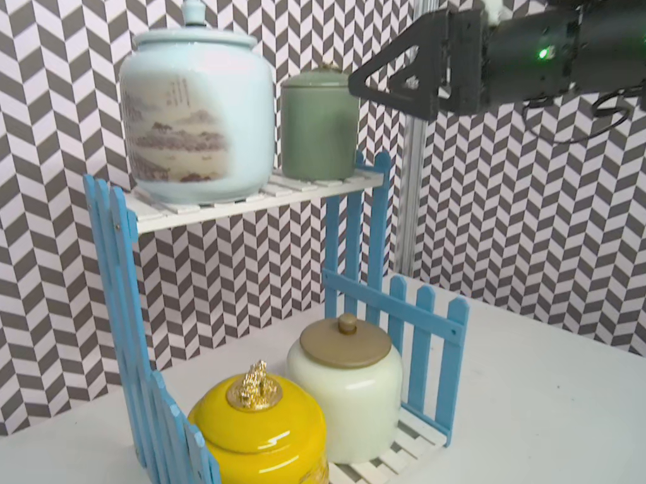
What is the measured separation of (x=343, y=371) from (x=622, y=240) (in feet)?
1.872

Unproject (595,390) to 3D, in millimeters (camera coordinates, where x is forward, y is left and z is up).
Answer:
(611, -356, -188)

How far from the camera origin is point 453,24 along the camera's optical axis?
1.097ft

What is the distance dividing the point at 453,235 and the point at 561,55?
0.642m

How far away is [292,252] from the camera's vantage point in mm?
779

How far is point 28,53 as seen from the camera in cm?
42.8

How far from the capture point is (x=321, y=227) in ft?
2.686

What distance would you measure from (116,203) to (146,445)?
0.238m

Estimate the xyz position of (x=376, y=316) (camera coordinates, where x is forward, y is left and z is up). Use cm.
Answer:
(54.0, -6.4, -8.9)

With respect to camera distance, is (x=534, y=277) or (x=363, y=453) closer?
(x=363, y=453)

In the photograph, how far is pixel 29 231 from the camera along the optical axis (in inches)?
17.93

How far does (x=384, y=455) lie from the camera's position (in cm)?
46.2

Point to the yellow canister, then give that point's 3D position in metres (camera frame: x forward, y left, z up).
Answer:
(262, 453), at (0.333, 0.050, -0.163)

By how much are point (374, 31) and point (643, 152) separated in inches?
18.13

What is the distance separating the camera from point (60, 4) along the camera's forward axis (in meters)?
0.442

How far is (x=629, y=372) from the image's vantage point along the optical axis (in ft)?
2.143

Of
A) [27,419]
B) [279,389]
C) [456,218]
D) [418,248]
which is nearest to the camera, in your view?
[279,389]
